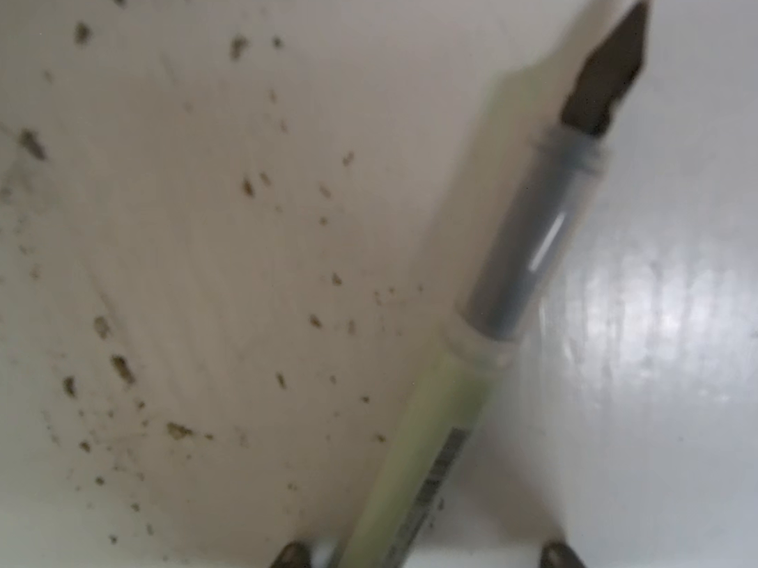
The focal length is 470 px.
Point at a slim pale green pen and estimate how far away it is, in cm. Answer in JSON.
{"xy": [479, 341], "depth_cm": 7.1}
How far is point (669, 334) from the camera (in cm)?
7.2
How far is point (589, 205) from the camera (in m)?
0.064
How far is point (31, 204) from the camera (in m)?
0.065
